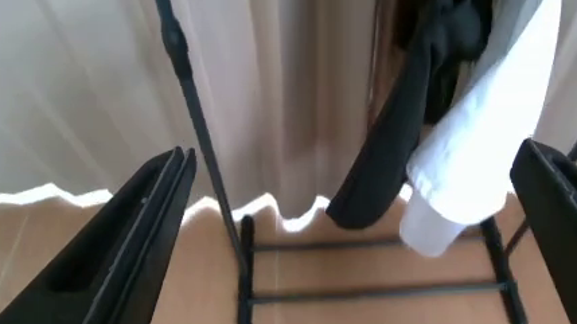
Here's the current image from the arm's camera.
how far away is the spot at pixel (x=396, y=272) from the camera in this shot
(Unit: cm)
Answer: Its depth is about 126.6 cm.
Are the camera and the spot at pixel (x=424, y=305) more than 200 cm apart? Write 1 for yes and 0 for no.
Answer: 0
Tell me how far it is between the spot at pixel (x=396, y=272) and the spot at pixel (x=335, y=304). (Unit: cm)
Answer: My estimate is 20.7 cm.
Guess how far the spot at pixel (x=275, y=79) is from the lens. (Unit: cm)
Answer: Around 96.1 cm.
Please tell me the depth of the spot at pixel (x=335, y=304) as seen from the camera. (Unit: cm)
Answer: 122.1 cm.
